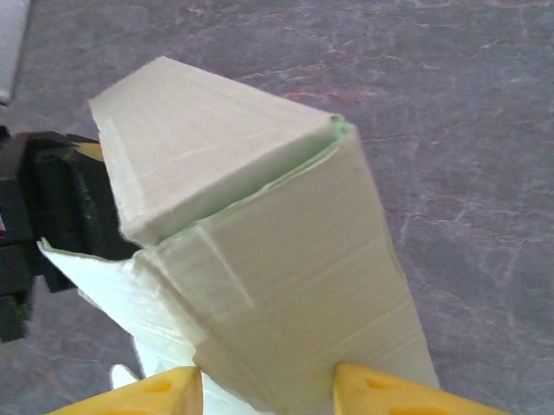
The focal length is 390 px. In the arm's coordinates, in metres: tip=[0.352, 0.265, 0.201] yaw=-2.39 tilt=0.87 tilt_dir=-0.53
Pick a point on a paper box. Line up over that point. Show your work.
Paper box: pixel (265, 279)
Spot straight below the gripper: (267, 381)
Offset right in the picture ≈ 0.011 m
Offset up in the picture ≈ 0.017 m
Picture right, in the arm's axes = (cos(yaw), sin(yaw)) = (cos(-2.39), sin(-2.39)) = (-0.731, -0.683)
Picture up, in the arm's axes = (-sin(yaw), cos(yaw)) = (0.683, -0.731)
Move = offset right × picture right + offset up × picture up = 0.011 × (-0.731, -0.683) + 0.017 × (0.683, -0.731) = (0.004, -0.020) m
Target = tip + move = (0.352, 0.265) + (0.004, -0.020) = (0.356, 0.245) m
Length of the move = √(0.004² + (-0.020)²) = 0.02040 m
Lined up already (within 0.02 m)? 0.02040 ≥ 0.02, so no
